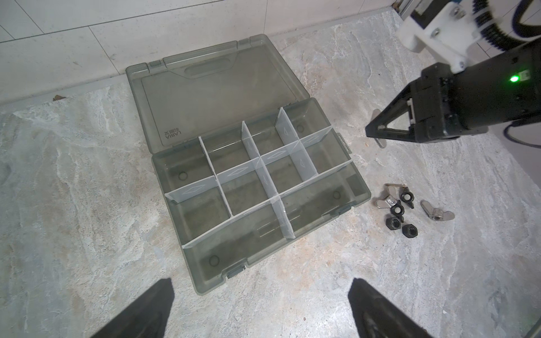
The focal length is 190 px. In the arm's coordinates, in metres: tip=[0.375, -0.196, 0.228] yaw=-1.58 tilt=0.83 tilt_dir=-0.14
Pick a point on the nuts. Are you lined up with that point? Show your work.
Nuts: at (395, 210)
Spot straight below the gripper: (240, 268)
Offset right in the picture ≈ 0.295 m
Offset up in the picture ≈ 0.089 m
Picture right, in the arm's axes = (cos(yaw), sin(yaw)) = (cos(-1.58), sin(-1.58)) = (-0.009, -1.000)
Picture up, in the arm's axes = (-sin(yaw), cos(yaw)) = (1.000, -0.009)
Move = offset right · picture right + offset up · picture up = 0.295 · (-0.009, -1.000) + 0.089 · (1.000, -0.009) = (0.086, -0.296) m
New position = tip + move = (0.375, -0.196) + (0.086, -0.296) = (0.461, -0.492) m
Length of the move = √(0.086² + (-0.296)²) = 0.308 m
Lined up (within 0.02 m)? 0.308 ≥ 0.02, so no
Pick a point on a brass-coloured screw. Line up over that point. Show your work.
Brass-coloured screw: at (395, 185)
Spot straight below the gripper: (240, 268)
Offset right in the picture ≈ 0.307 m
Offset up in the picture ≈ 0.136 m
Picture right, in the arm's axes = (cos(yaw), sin(yaw)) = (cos(-1.58), sin(-1.58)) = (-0.009, -1.000)
Picture up, in the arm's axes = (-sin(yaw), cos(yaw)) = (1.000, -0.009)
Move = offset right · picture right + offset up · picture up = 0.307 · (-0.009, -1.000) + 0.136 · (1.000, -0.009) = (0.133, -0.308) m
New position = tip + move = (0.375, -0.196) + (0.133, -0.308) = (0.508, -0.504) m
Length of the move = √(0.133² + (-0.308)²) = 0.335 m
Lined up before the move (within 0.02 m)? 0.335 ≥ 0.02, so no
